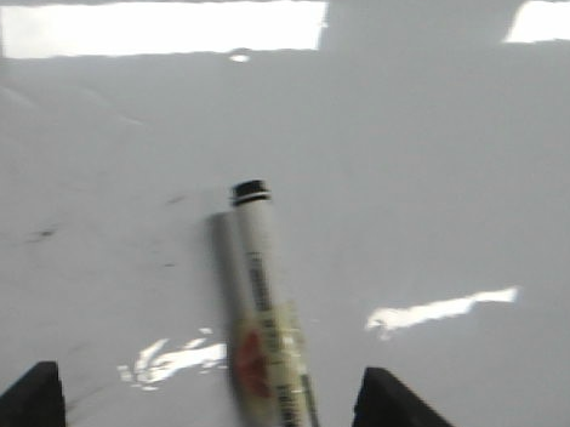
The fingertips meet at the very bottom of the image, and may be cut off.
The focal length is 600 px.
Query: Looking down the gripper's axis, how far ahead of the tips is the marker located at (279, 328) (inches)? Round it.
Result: 4 in in the pointing direction.
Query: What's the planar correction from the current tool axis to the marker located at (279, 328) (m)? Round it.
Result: It's 0.03 m to the right and 0.04 m down.
